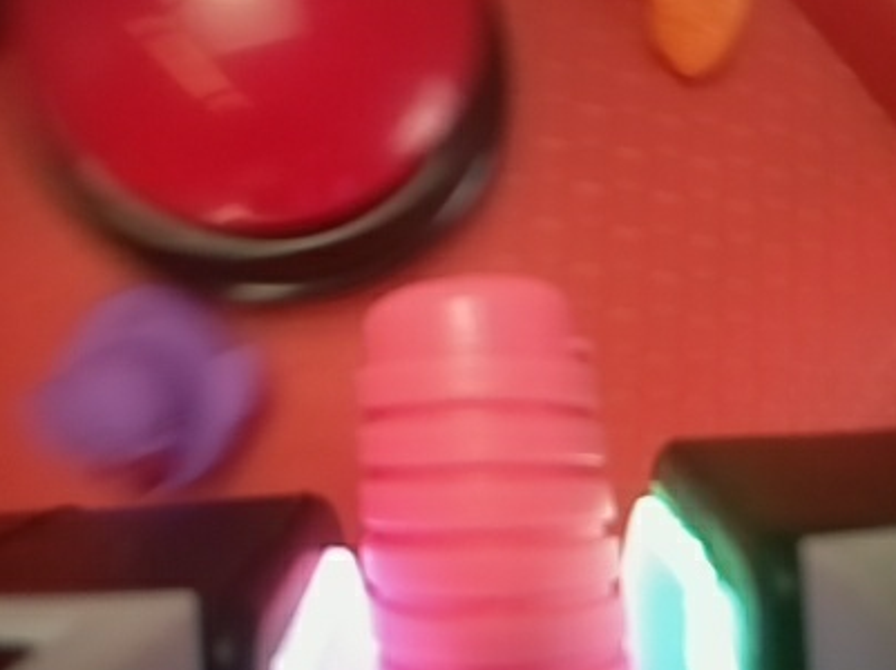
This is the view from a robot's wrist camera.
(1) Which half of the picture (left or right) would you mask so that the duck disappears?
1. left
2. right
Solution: 1
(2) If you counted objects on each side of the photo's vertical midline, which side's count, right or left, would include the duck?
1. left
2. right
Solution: 1
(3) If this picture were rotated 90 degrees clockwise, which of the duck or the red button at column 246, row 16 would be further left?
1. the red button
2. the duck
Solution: 2
